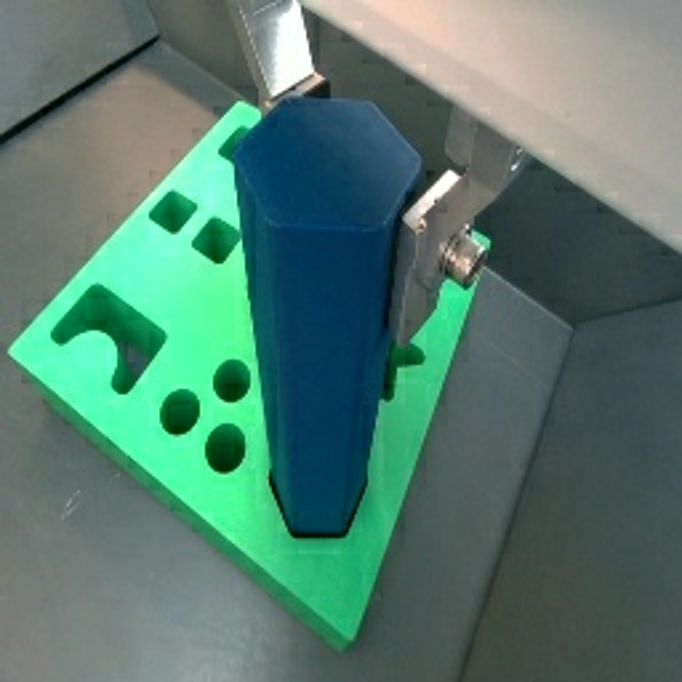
Input: does the point at x=438, y=270 exceed 10in in distance from the camera
A) Yes
B) No
Output: B)
Input: From the camera, how far is the point at x=211, y=496?
A) 8.5in
B) 1.8in
C) 3.9in
Output: A)
Input: Guess how far the point at x=542, y=422 is from the lens.
A) 52.7in
B) 32.3in
C) 12.1in
D) 19.8in
Output: C)
Input: What's the camera's distance to the point at x=115, y=515?
A) 15.4in
B) 10.0in
C) 23.6in
Output: B)
Input: Depth of the point at x=158, y=606 from the viewer?
A) 9.3in
B) 14.3in
Output: A)
Input: Depth of the point at x=195, y=366 from the viewer?
A) 9.7in
B) 21.5in
C) 14.4in
Output: A)
